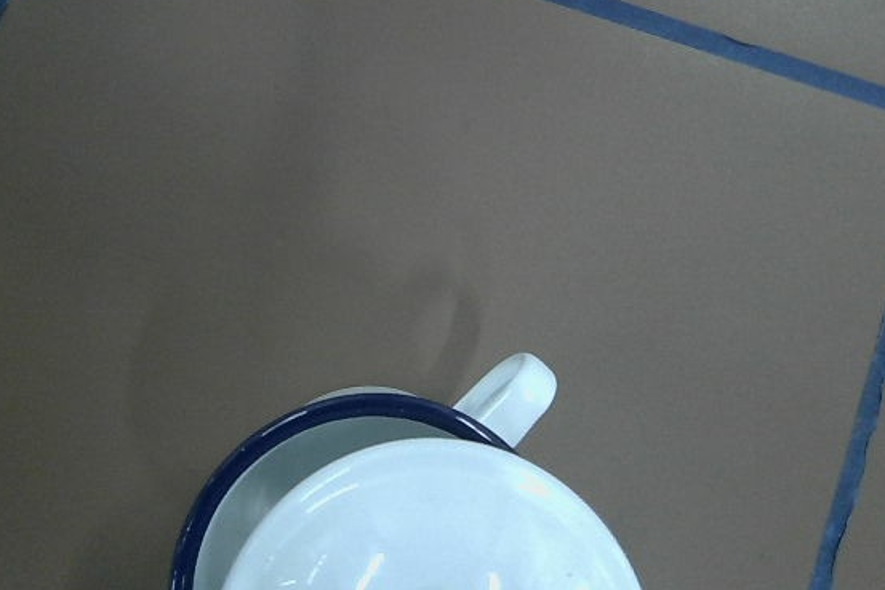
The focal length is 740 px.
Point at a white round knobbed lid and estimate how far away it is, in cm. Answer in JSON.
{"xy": [506, 549], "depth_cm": 17.4}
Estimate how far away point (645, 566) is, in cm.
30.8
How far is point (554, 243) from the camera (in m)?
0.31
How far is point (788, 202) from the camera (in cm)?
31.5
